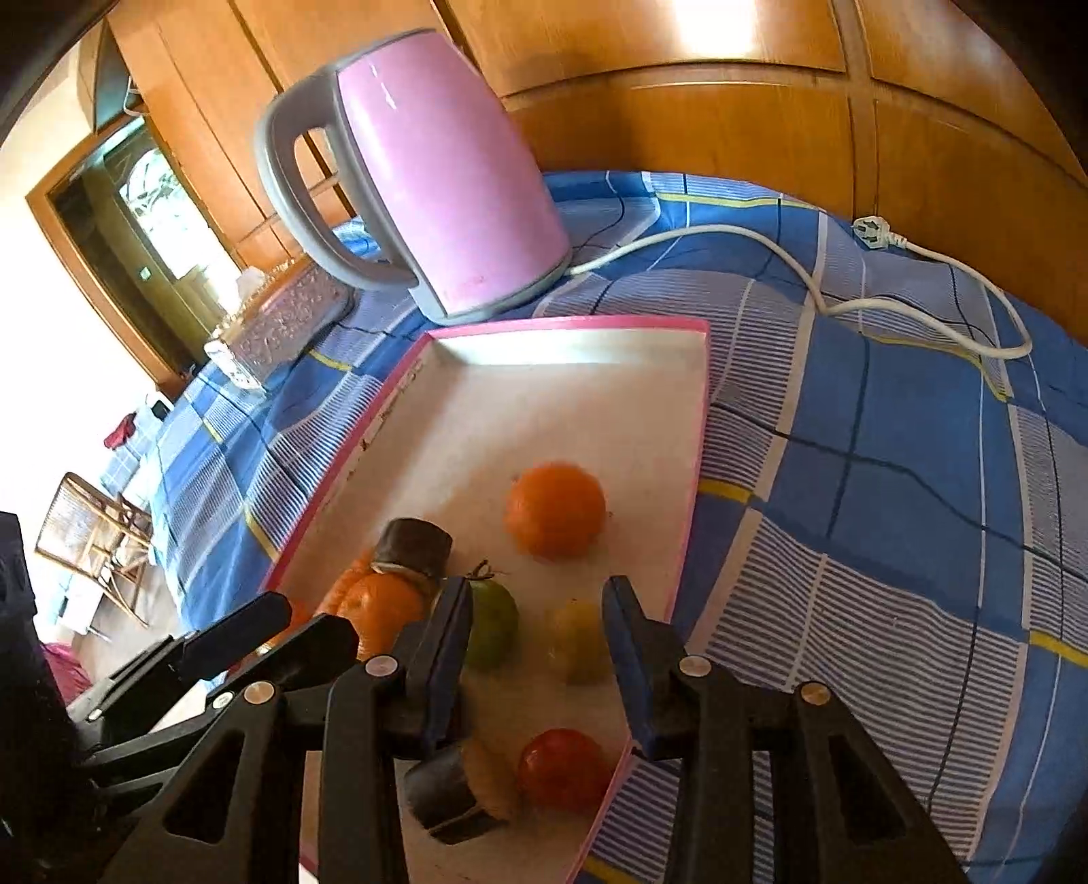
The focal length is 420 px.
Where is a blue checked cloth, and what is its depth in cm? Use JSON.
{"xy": [889, 532], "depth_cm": 13.1}
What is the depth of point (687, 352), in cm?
19.9
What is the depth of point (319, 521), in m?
0.21
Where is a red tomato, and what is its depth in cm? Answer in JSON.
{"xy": [564, 772], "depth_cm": 10.4}
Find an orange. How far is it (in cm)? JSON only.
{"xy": [553, 504], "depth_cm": 15.4}
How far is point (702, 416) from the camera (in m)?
0.16
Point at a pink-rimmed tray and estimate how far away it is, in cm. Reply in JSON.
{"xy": [610, 394], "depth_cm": 21.4}
